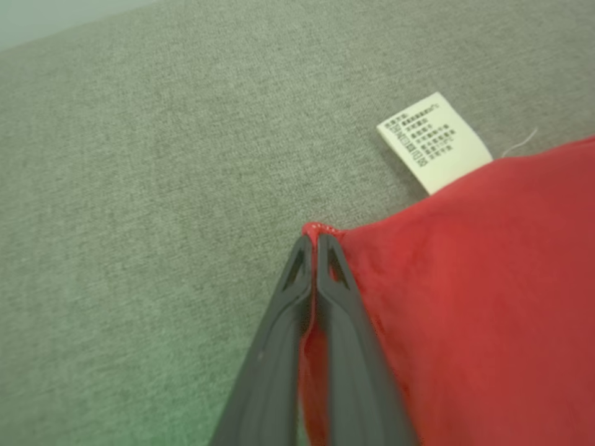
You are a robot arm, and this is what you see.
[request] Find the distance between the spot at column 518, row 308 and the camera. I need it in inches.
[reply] 3.4
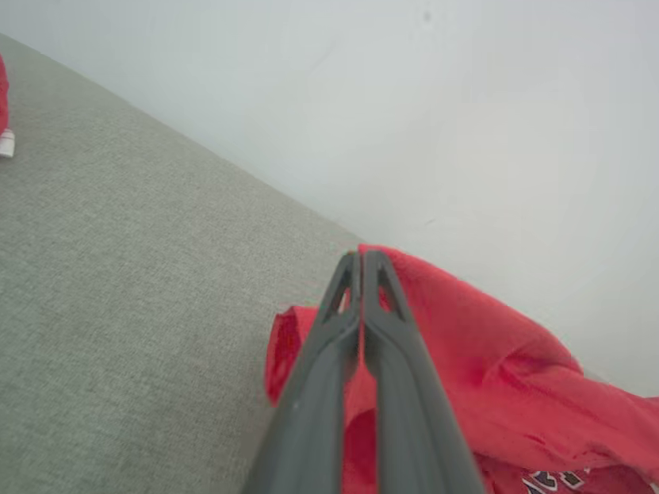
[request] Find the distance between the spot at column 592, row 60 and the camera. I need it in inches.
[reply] 19.6
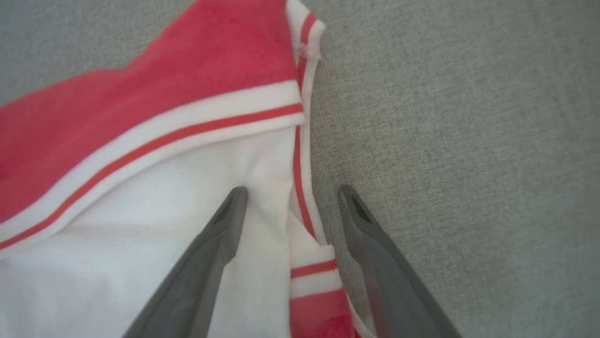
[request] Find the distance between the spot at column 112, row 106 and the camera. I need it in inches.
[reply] 3.8
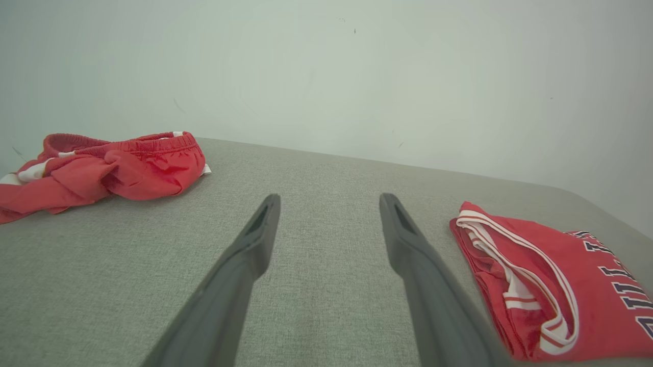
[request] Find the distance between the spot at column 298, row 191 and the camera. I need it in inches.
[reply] 13.6
